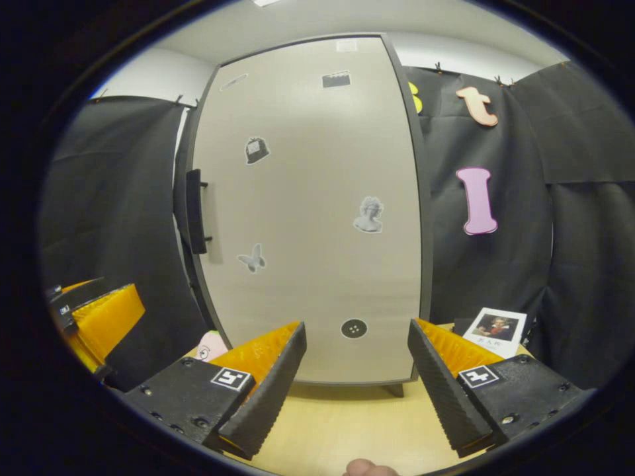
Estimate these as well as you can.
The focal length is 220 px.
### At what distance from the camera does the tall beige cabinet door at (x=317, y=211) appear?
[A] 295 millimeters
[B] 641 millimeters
A

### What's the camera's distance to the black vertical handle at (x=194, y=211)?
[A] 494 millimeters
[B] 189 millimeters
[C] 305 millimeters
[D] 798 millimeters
C

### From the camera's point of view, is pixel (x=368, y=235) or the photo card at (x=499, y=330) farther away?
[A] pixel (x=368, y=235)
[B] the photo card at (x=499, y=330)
B

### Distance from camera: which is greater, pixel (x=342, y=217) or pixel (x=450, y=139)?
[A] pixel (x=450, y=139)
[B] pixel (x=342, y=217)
A

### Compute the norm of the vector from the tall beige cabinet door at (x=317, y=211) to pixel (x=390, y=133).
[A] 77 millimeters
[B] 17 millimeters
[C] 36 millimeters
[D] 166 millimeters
D

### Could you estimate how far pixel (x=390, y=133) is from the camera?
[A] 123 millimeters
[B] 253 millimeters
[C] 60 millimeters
B

